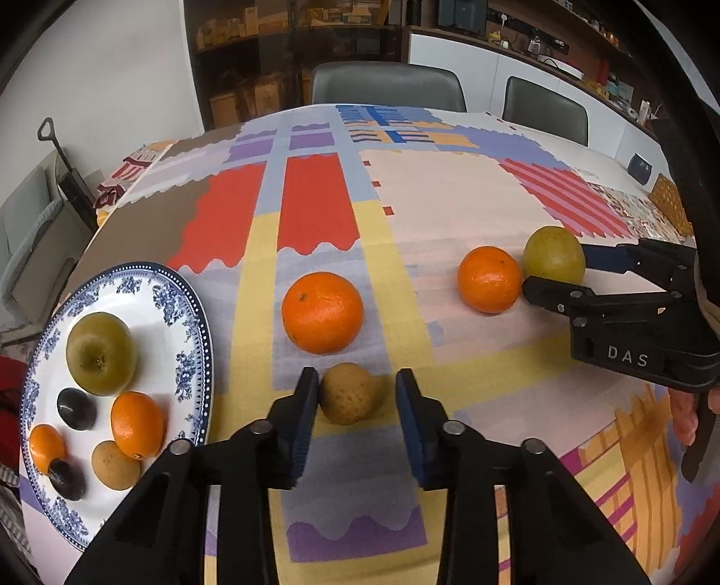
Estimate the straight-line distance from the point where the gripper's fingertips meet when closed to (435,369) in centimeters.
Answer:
4.2

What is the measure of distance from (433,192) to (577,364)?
195mm

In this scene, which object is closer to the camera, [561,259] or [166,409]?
[166,409]

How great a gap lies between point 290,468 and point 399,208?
21.0cm

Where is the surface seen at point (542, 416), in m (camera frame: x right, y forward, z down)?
(0.102, 0.119, 0.061)

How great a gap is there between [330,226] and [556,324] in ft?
0.596

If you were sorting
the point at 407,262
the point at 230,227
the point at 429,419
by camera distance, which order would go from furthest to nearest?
the point at 230,227
the point at 407,262
the point at 429,419

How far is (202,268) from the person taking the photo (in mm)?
183

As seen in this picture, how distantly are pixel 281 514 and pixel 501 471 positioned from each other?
9.4 centimetres

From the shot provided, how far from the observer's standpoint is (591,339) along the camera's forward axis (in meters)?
0.090

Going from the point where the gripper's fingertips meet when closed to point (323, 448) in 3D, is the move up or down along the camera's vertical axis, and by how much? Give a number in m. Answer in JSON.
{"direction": "down", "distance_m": 0.031}

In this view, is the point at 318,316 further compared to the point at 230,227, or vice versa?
the point at 230,227

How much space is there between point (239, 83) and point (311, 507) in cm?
137.2

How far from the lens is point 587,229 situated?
0.748ft

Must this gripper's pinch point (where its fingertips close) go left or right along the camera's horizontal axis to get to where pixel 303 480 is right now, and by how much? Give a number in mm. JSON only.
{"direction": "left", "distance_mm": 24}

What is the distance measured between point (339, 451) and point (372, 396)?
32mm

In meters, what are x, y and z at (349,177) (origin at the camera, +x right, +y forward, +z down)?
(-0.008, 0.258, -0.130)

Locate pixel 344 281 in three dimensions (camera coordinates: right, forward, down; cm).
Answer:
(-0.6, 13.2, -1.2)

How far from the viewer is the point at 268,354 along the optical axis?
0.143 meters

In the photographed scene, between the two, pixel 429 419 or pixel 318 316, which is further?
pixel 318 316

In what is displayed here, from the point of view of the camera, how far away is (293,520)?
9.3 cm

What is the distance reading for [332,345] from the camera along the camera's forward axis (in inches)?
5.04

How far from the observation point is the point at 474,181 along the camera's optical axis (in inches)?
10.39

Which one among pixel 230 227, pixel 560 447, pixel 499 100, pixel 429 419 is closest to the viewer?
pixel 429 419

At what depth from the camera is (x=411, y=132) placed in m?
0.358

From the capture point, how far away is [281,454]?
0.236ft

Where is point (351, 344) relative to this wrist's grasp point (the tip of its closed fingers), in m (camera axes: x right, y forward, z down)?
(-0.003, 0.017, -0.014)
